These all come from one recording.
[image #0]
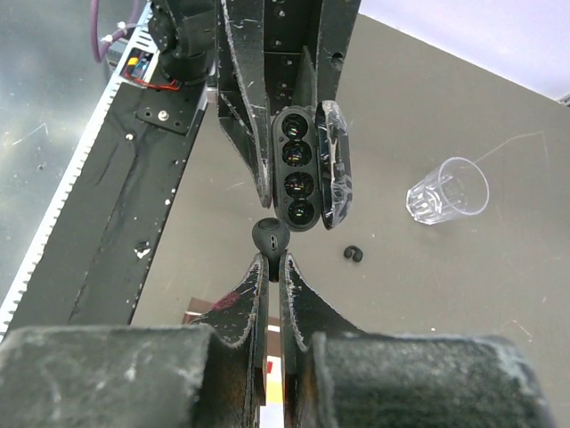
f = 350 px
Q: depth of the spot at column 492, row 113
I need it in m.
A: Around 0.658 metres
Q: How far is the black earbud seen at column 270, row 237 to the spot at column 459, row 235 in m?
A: Around 0.513 metres
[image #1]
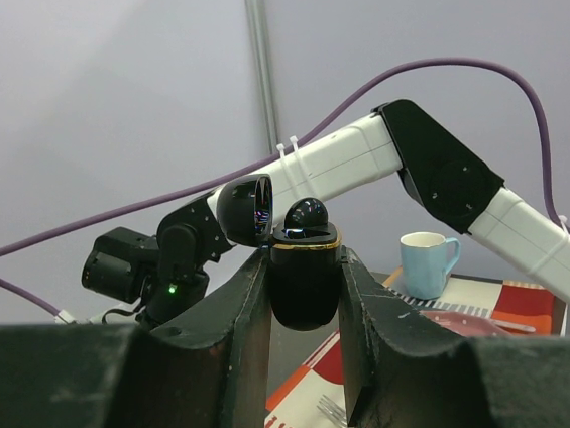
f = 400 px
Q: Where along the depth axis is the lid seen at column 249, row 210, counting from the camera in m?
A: Around 0.119 metres
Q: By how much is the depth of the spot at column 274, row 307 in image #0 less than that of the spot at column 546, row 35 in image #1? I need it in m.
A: 0.535 metres
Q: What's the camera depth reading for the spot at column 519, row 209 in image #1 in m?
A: Around 0.344 metres
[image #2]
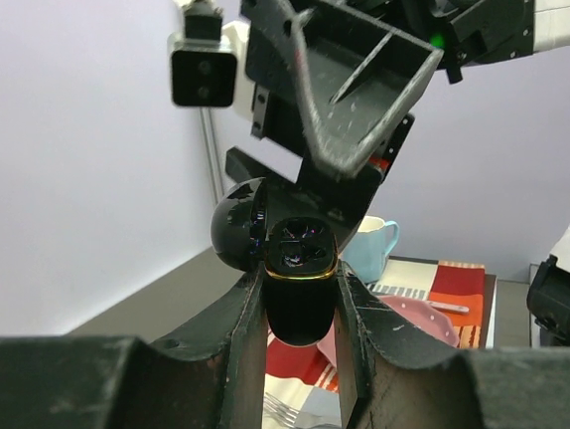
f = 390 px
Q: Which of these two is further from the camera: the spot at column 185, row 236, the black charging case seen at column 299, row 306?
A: The spot at column 185, row 236
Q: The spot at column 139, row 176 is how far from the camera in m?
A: Around 0.839 metres
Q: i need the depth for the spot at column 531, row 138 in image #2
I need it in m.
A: Around 0.652 metres
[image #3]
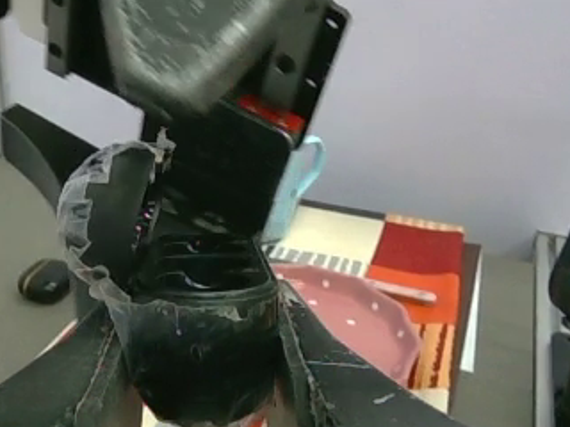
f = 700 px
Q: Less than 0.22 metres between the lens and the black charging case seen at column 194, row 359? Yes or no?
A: Yes
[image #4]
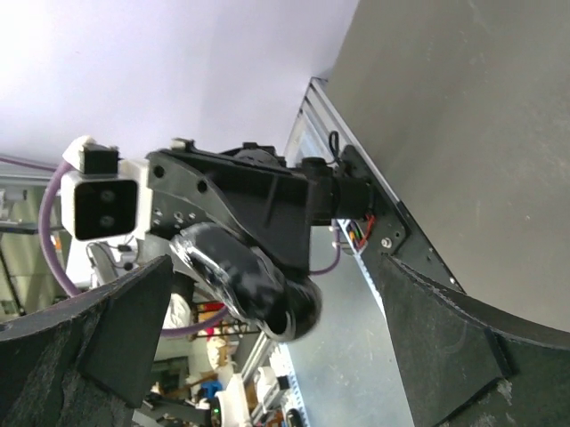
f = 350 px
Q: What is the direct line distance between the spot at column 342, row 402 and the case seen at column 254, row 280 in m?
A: Around 0.538 metres
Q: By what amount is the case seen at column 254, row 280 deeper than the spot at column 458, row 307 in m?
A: Around 0.038 metres
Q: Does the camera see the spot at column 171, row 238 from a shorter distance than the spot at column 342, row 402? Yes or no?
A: Yes
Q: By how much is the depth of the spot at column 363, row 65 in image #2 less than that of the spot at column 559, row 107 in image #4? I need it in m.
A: 0.130 metres
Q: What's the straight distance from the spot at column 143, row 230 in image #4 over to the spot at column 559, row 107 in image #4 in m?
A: Around 0.344 metres
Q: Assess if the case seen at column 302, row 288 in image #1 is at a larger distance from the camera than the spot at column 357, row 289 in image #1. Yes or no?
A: Yes
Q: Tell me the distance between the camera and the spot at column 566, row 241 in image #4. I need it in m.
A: Around 0.283 metres
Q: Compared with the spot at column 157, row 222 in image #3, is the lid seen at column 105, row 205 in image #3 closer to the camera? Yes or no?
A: Yes
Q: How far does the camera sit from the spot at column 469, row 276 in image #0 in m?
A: Around 0.547 metres
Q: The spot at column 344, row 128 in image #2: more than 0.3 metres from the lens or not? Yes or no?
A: No
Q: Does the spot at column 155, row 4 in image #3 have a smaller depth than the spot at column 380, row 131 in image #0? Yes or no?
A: Yes
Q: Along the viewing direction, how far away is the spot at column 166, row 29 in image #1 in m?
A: Around 0.807 metres
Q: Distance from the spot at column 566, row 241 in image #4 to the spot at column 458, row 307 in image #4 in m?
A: Around 0.267 metres
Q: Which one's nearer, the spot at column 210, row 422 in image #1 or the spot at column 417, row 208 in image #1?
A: The spot at column 210, row 422 in image #1
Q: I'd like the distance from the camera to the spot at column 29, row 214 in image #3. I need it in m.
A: Around 0.765 metres
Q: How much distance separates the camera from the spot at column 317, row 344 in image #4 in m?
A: Around 0.655 metres
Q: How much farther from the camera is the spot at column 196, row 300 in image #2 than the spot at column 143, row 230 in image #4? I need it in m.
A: 0.516 metres
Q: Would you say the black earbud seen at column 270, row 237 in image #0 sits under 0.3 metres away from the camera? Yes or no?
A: Yes
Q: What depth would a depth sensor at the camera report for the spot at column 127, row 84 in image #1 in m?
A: Around 0.751 metres
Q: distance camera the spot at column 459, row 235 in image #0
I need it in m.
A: Around 0.562 metres
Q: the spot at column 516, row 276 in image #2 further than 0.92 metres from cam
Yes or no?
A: No
